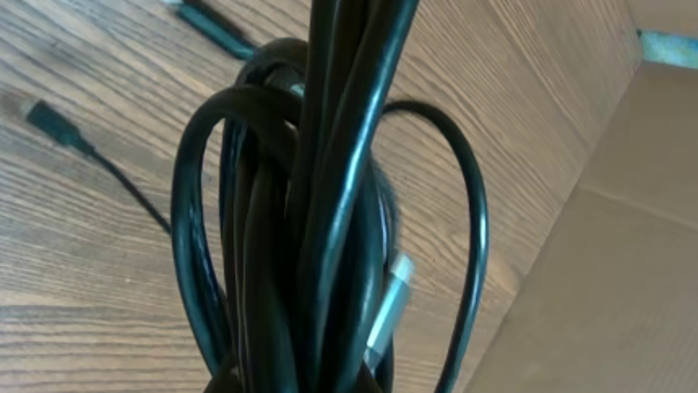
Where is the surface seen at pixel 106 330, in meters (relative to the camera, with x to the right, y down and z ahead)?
(-0.168, 0.093, 0.355)

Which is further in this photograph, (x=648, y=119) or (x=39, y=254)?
(x=648, y=119)

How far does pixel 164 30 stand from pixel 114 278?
167 mm

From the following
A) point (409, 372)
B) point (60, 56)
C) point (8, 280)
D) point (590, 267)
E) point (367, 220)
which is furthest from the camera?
point (590, 267)

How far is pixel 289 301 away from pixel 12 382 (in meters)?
0.337

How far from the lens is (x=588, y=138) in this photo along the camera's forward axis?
797mm

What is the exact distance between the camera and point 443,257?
0.634 meters

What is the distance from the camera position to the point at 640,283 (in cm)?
73.5

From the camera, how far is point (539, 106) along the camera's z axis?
26.05 inches

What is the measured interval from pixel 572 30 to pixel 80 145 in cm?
57.6

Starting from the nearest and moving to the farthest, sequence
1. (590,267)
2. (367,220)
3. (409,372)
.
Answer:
1. (367,220)
2. (409,372)
3. (590,267)

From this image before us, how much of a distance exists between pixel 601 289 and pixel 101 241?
2.207 feet

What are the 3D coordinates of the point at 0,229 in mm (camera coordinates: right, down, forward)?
(-197, 19, 283)

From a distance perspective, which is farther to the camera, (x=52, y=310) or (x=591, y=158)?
(x=591, y=158)

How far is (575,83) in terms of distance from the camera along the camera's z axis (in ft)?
2.312

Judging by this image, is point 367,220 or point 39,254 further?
point 39,254

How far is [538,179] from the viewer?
0.732 metres

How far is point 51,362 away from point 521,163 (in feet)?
1.842

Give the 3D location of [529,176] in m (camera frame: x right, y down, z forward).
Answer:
(0.235, -0.027, 0.709)

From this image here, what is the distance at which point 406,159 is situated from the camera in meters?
0.516

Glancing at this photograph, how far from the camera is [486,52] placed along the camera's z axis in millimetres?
543

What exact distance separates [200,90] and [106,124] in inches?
2.54

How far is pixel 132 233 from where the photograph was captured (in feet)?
1.120
